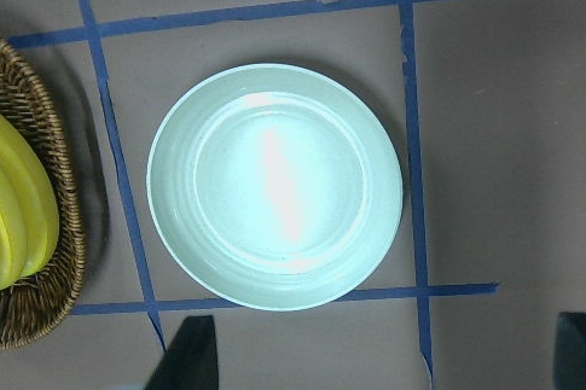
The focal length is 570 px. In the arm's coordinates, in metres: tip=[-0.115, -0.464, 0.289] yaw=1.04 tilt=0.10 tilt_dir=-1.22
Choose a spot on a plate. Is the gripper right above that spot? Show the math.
Plate: pixel (274, 176)
Where the gripper would land: (389, 142)
Gap right in the picture ≈ -0.090 m
Gap up in the picture ≈ -0.030 m
Picture right, in the arm's axes = (cos(yaw), sin(yaw)) = (cos(1.04), sin(1.04)) = (0.506, 0.862)
Picture up, in the arm's axes = (-sin(yaw), cos(yaw)) = (-0.862, 0.506)
Move = gap right × picture right + gap up × picture up = -0.090 × (0.506, 0.862) + (-0.030) × (-0.862, 0.506) = (-0.020, -0.093) m
Target = tip + move = (-0.115, -0.464) + (-0.020, -0.093) = (-0.135, -0.557) m
Length of the move = √((-0.020)² + (-0.093)²) = 0.095 m
Lined up (within 0.02 m)? 0.095 ≥ 0.02, so no
